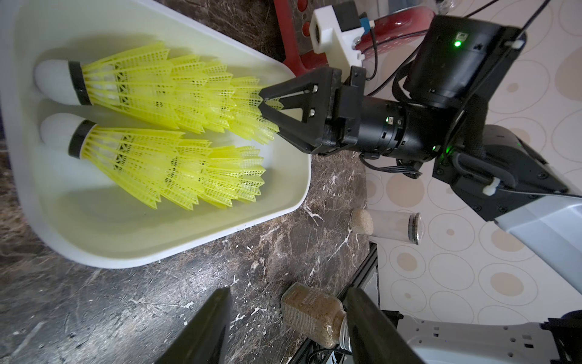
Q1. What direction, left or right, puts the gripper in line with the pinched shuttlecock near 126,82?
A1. left

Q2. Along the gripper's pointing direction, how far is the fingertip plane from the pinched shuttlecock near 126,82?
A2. 9.7 cm

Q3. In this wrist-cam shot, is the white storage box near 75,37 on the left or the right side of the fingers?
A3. left

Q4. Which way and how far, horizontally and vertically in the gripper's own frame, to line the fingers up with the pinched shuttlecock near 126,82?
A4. left 11.5 cm, up 8.2 cm

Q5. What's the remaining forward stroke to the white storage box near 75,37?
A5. 10.0 cm

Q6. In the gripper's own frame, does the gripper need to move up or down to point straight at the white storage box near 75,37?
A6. up

